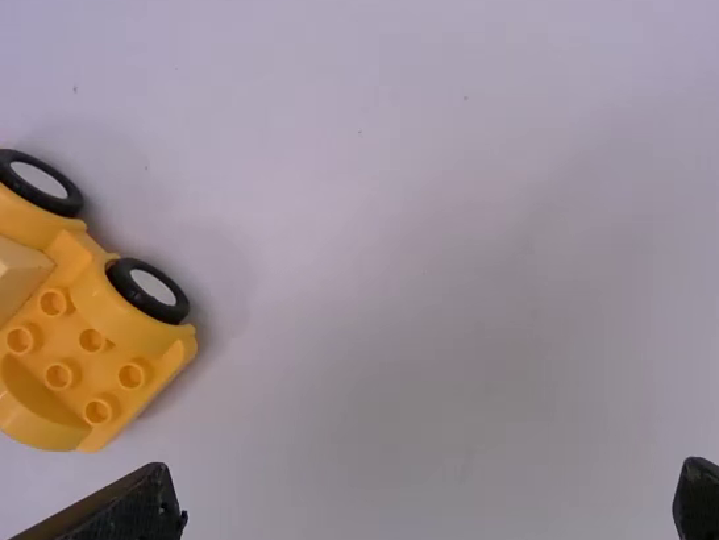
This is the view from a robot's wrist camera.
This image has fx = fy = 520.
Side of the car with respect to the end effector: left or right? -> left
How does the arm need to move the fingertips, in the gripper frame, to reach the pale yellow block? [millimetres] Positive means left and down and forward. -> (113, -19, 62)
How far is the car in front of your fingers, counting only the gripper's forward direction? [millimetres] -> 66
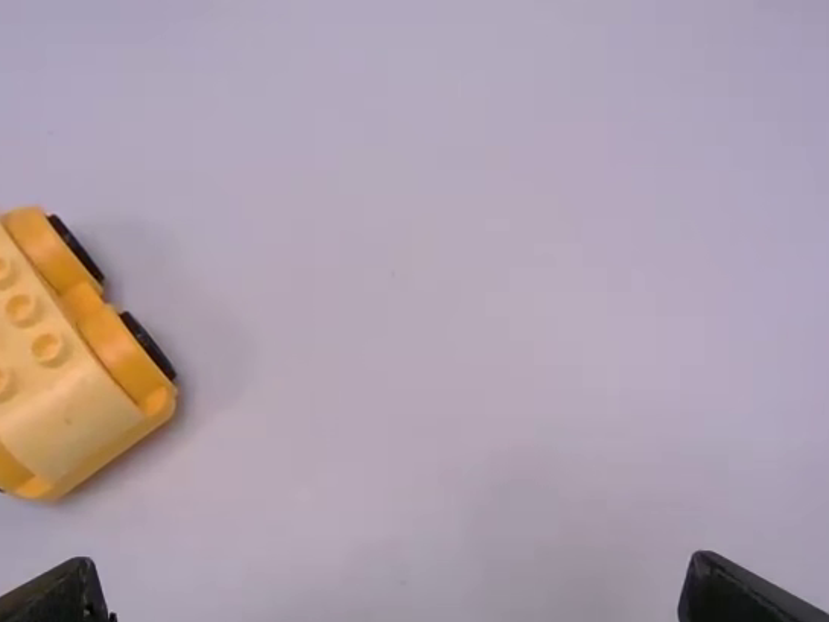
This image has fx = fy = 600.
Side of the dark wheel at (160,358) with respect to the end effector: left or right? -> left
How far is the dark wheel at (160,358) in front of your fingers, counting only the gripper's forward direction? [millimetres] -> 97
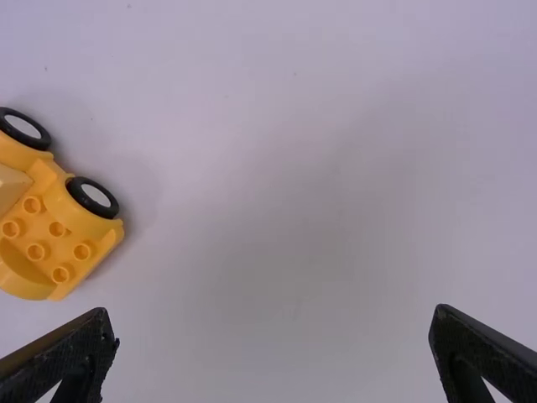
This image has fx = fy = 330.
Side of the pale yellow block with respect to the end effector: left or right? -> left
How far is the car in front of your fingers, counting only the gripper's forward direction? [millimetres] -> 66
